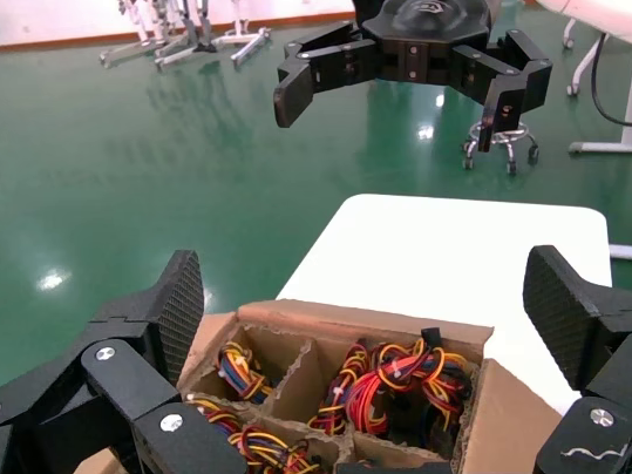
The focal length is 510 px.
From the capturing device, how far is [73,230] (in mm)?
2852

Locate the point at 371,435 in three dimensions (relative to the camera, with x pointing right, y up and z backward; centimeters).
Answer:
(4.3, -15.5, -39.8)

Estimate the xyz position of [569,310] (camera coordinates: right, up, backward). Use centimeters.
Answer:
(6.4, -1.8, -12.6)

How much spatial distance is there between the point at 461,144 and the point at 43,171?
2.81 m

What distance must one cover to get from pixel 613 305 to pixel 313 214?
2543mm

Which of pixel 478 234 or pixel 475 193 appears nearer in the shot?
pixel 478 234

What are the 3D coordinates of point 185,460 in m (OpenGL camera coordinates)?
(-0.020, -0.034, -0.079)

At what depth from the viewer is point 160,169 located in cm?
338.5

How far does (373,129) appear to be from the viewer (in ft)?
11.47

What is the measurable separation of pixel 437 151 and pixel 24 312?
2340mm

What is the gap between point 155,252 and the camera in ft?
8.47

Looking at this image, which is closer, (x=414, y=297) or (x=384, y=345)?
(x=384, y=345)

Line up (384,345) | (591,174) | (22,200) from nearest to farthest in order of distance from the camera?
(384,345), (591,174), (22,200)

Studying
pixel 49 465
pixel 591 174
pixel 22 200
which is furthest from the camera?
pixel 22 200

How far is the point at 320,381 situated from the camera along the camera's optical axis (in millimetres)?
522

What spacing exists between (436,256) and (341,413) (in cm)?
67.4

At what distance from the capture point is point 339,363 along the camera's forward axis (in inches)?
19.91

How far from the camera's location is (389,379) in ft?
1.29

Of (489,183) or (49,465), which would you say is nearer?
(49,465)

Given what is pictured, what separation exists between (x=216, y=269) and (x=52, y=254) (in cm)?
96.7

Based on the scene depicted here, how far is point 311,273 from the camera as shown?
1060 millimetres

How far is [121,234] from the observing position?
2766mm

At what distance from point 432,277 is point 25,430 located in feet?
3.08
